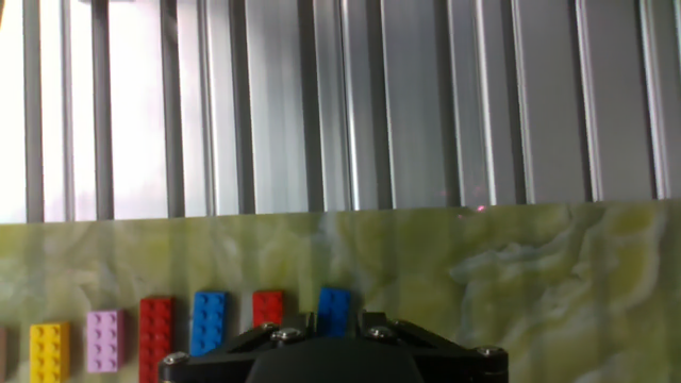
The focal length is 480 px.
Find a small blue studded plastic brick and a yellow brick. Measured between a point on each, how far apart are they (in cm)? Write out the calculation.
Small blue studded plastic brick: pixel (209, 301), depth ≈ 26.1 cm
Yellow brick: pixel (50, 333), depth ≈ 25.6 cm
Gap across the image ≈ 8.4 cm
Depth gap = 26.1 - 25.6 = 0.5 cm
Total distance = √(gap across the image² + depth gap²) = √(8.4² + 0.5²) = 8.4 cm
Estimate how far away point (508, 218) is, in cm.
27.6
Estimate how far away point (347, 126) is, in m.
0.279
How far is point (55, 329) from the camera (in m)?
0.258
